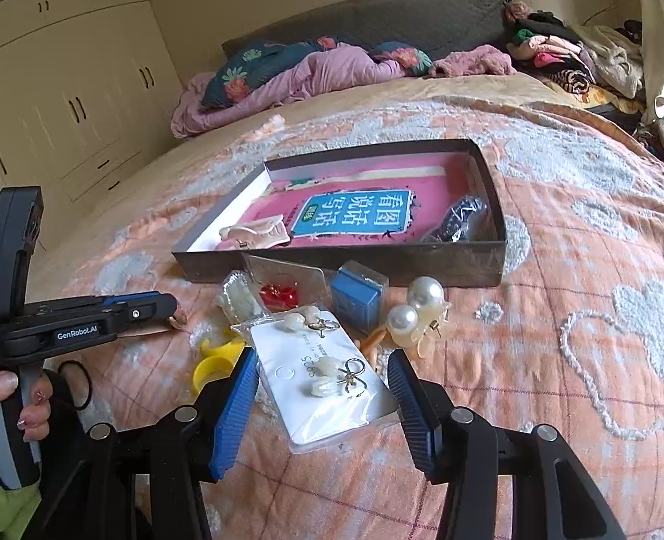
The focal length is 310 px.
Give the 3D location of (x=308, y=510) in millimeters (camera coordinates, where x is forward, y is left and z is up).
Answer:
(123, 11, -126)

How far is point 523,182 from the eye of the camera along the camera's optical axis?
0.950ft

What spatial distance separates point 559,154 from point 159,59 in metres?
3.17

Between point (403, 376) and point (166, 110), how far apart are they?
121.17 inches

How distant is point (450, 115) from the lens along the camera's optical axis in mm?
568

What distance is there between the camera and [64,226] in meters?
1.51

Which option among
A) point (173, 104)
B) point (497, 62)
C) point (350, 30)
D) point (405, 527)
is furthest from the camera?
point (173, 104)

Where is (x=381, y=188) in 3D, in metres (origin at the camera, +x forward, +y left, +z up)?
(0.348, -0.058, 0.097)

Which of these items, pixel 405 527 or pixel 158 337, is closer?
pixel 405 527

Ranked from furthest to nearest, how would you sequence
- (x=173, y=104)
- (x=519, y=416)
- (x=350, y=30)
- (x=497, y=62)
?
(x=173, y=104), (x=350, y=30), (x=497, y=62), (x=519, y=416)

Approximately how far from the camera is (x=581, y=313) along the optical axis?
0.15 metres

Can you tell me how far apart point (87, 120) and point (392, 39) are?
2.26 m

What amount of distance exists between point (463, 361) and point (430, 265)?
0.07 metres

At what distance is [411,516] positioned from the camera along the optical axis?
0.11 metres

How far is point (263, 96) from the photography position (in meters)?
1.38

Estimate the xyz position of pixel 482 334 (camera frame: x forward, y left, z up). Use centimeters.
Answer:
(17.4, -9.6, -4.0)

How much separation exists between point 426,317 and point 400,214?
145 millimetres

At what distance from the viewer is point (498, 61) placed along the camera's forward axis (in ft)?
3.21

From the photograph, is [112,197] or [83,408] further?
[112,197]

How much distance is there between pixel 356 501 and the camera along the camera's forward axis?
0.12 m

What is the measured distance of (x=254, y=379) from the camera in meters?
0.11

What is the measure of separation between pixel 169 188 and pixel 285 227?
52.6 centimetres

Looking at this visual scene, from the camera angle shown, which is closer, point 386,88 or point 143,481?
point 143,481
